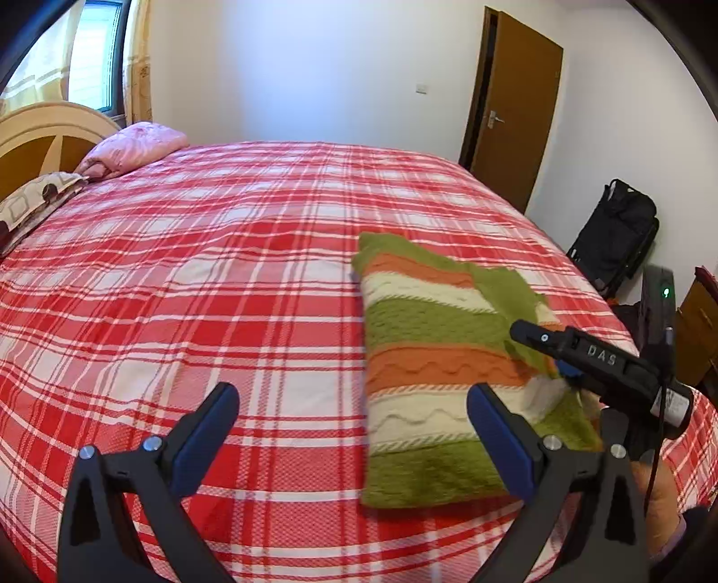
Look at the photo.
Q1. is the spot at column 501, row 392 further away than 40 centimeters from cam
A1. Nope

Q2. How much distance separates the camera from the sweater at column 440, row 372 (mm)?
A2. 183 millimeters

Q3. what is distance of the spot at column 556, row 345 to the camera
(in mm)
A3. 139 millimeters

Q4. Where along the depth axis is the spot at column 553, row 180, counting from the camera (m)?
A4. 1.843 meters

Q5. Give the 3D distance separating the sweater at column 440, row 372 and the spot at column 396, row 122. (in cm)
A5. 219.8 centimeters

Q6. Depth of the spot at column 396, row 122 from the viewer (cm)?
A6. 178.5 centimeters

